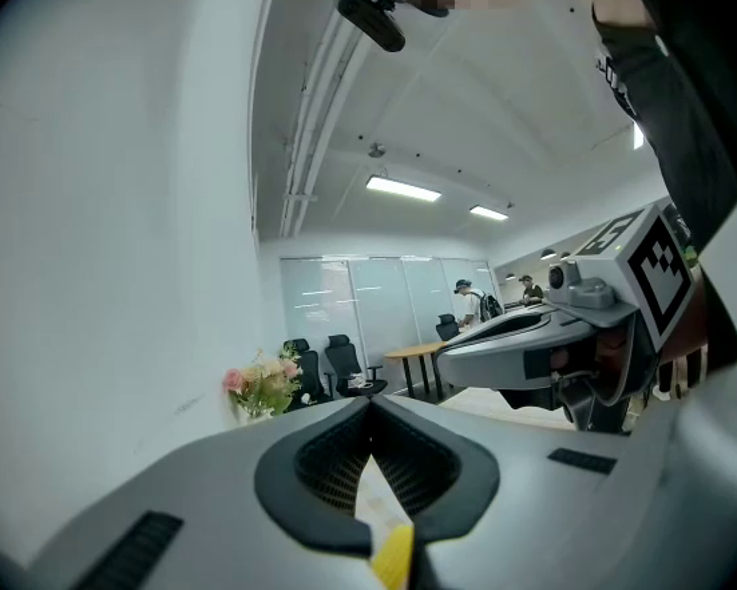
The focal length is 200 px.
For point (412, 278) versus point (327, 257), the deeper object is point (412, 278).
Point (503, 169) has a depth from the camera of 332 centimeters.
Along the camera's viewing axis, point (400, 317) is 346 centimeters out.
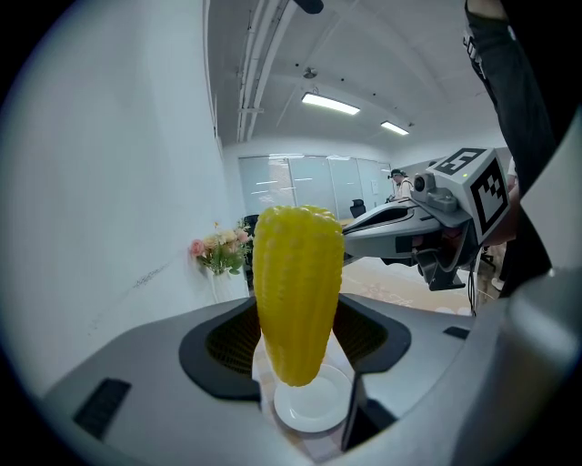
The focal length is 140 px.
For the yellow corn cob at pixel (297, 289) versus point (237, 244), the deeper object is point (237, 244).
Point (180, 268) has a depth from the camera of 23 centimeters.
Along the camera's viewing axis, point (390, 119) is 293 centimeters out.
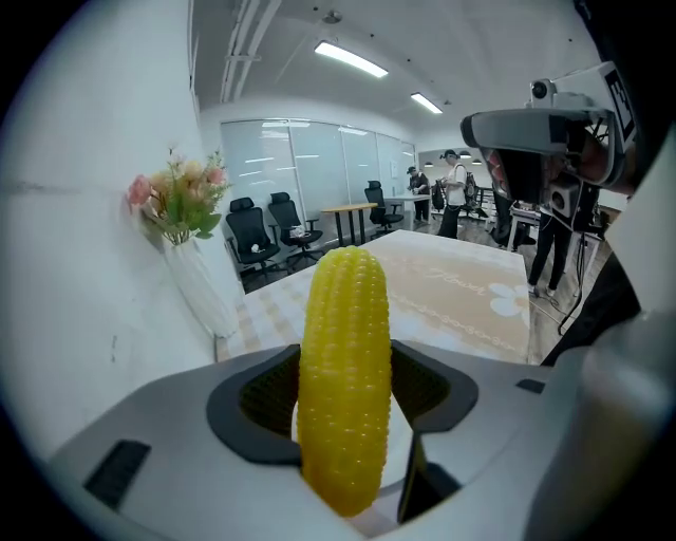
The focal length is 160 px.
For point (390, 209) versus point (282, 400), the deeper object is point (390, 209).
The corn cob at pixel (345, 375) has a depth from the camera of 8 centimeters.
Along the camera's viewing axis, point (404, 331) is 27 centimeters out.
